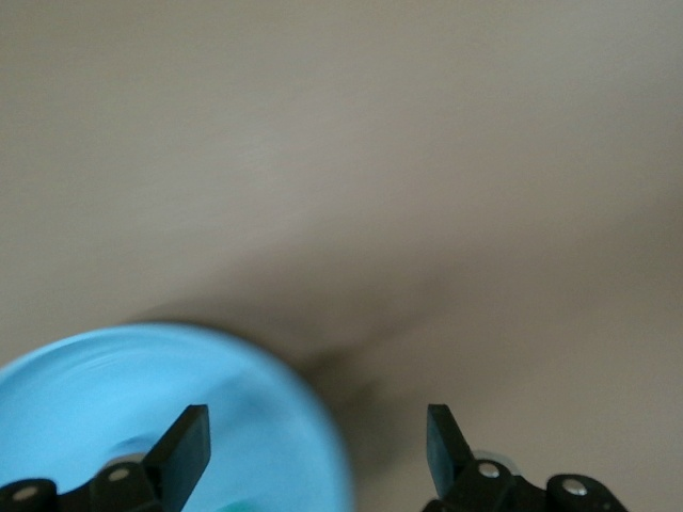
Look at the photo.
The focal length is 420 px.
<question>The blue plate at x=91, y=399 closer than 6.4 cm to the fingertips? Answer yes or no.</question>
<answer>no</answer>
